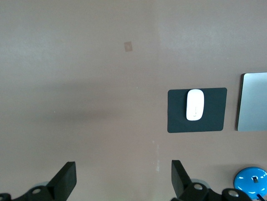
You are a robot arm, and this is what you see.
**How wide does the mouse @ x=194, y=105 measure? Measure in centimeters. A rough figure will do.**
6cm

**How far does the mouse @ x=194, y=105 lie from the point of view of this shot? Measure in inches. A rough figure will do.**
22in

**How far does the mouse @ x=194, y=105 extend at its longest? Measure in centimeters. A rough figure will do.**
11cm

